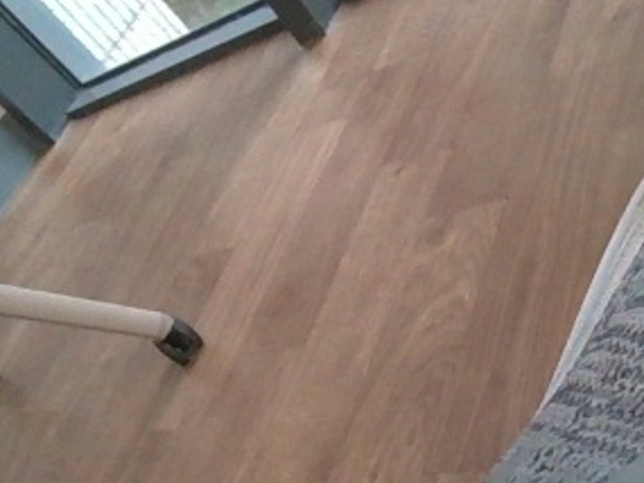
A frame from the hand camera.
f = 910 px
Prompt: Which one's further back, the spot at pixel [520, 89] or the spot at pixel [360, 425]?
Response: Checking the spot at pixel [520, 89] against the spot at pixel [360, 425], the farther from the camera turns out to be the spot at pixel [520, 89].

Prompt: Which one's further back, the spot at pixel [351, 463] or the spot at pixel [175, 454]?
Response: Checking the spot at pixel [351, 463] against the spot at pixel [175, 454], the farther from the camera turns out to be the spot at pixel [175, 454].

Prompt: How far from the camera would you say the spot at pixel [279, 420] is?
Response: From the viewpoint of this photo, the spot at pixel [279, 420] is 93.4 cm away.

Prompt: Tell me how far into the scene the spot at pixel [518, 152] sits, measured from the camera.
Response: The camera is separated from the spot at pixel [518, 152] by 98.1 cm.

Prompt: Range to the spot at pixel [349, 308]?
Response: Relative to the camera, the spot at pixel [349, 308] sits at a depth of 98.7 cm.

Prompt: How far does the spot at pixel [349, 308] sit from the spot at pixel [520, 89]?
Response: The estimated distance from the spot at pixel [349, 308] to the spot at pixel [520, 89] is 33.2 cm.

